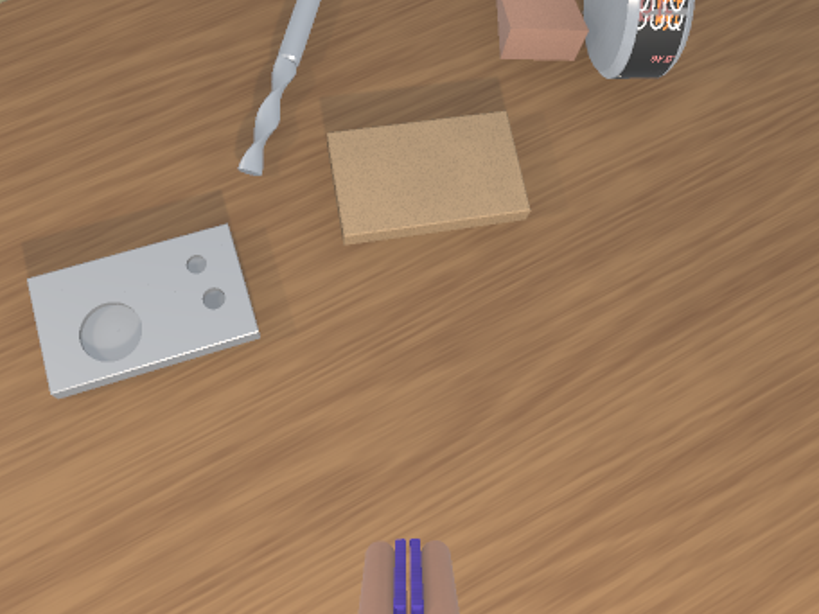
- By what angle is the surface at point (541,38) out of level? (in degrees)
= 89
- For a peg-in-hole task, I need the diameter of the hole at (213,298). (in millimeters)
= 11
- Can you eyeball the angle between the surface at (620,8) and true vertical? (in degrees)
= 1
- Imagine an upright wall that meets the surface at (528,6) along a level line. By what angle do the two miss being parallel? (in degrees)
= 60
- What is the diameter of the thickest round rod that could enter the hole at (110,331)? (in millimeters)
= 30
